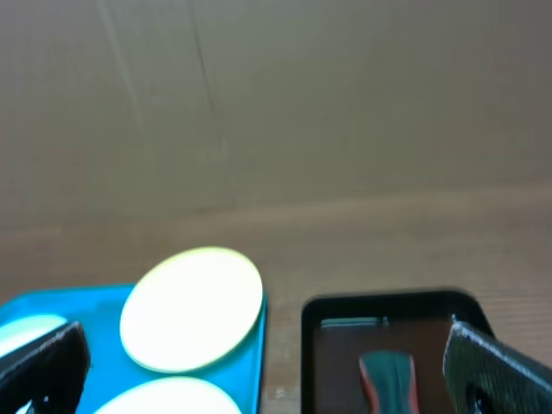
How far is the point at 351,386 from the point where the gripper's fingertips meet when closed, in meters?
0.33

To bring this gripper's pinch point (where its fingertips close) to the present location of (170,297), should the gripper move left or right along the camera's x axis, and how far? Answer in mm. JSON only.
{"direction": "left", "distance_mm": 143}

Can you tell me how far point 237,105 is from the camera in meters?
0.63

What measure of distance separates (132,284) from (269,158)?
31.2 centimetres

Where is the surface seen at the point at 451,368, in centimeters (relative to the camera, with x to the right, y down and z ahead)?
(4.3, 4.0, 9.3)

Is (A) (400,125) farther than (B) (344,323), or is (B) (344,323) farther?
(A) (400,125)

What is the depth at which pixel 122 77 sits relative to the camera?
62.0cm

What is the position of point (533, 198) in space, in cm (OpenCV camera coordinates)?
(40.7, -1.4, 59.9)

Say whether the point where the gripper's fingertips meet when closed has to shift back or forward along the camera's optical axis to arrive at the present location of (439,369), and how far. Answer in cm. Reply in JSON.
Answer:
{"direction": "forward", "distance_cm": 28.1}

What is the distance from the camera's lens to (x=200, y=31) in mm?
575

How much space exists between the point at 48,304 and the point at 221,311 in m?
0.29

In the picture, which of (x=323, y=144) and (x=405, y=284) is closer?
(x=405, y=284)

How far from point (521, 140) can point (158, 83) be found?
1.996 ft

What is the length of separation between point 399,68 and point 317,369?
450 millimetres

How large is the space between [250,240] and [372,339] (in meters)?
0.27

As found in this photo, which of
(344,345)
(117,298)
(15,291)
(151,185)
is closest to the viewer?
(344,345)

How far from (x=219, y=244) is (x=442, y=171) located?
405mm

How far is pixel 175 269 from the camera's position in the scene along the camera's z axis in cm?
53.5

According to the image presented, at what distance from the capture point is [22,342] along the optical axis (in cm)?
48.8

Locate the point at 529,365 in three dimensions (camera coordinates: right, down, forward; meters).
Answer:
(0.047, 0.030, 0.071)

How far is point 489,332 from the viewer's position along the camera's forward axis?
36.8cm

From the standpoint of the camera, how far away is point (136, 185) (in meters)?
0.72

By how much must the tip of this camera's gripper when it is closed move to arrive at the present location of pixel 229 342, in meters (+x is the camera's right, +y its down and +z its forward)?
(-0.051, 0.122, 0.337)

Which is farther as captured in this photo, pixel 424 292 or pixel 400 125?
pixel 400 125

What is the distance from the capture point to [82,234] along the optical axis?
73.6cm

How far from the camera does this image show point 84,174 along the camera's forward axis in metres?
0.72

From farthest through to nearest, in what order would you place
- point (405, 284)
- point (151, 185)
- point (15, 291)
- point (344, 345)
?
point (151, 185) → point (15, 291) → point (405, 284) → point (344, 345)
